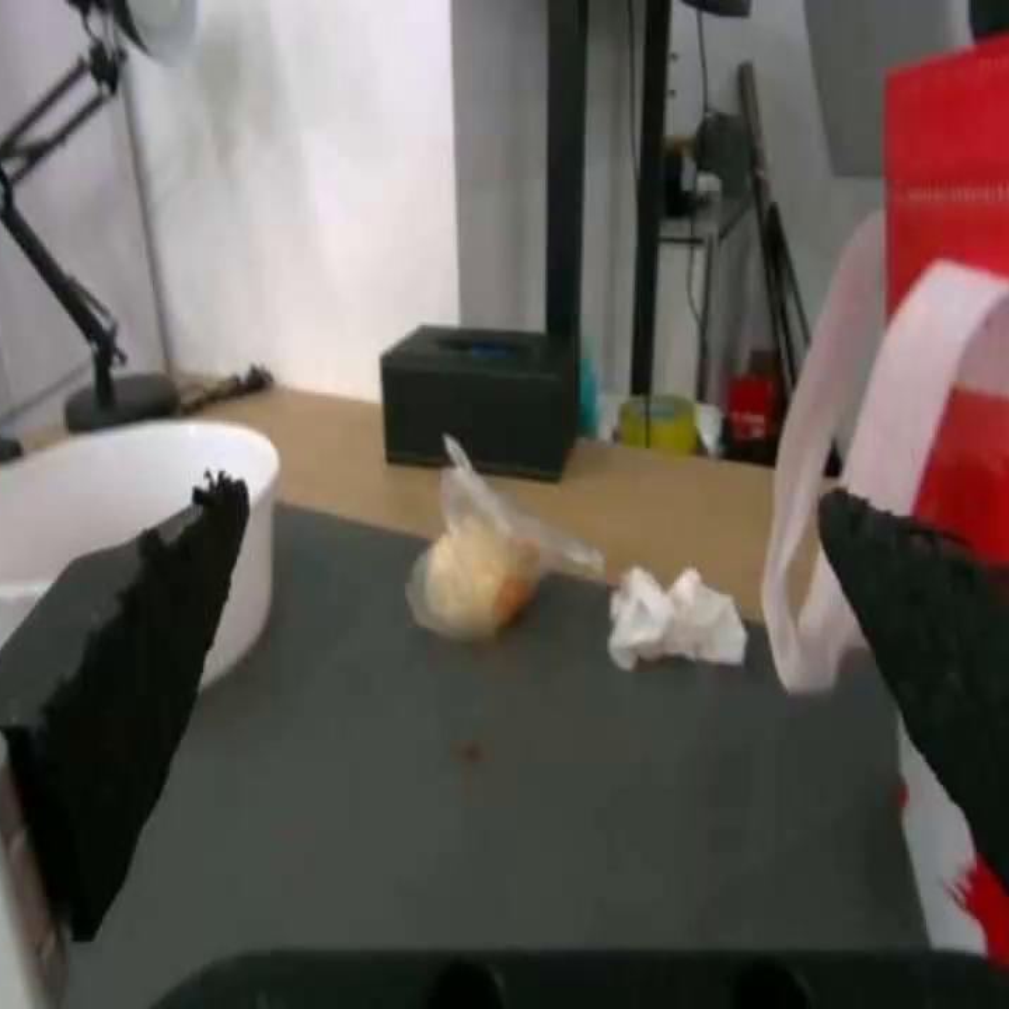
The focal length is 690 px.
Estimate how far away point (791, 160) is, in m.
2.62
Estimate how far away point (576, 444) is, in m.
0.80
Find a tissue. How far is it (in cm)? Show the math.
Position in the image: (677, 615)
Edge pixels: (610, 618), (740, 618)
Size in pixels = 740 - 610 = 130 px
True size ~ 9.2 cm
Distance = focal length * true size / size in pixels = 690 * 9.2 / 130 = 48.8 cm
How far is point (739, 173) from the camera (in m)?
2.31
